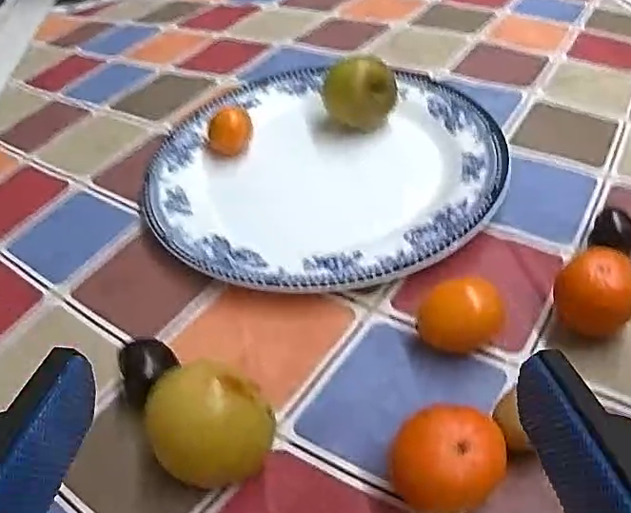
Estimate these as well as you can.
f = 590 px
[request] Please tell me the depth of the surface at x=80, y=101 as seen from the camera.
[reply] Close to 0.47 m.
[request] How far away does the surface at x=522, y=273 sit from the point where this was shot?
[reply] It's 0.28 m away.
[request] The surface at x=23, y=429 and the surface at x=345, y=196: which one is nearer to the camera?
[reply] The surface at x=23, y=429 is the nearer one.
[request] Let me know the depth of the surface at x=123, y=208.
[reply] Around 0.35 m.
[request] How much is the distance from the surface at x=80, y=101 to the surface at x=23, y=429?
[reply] Estimated: 0.44 m.
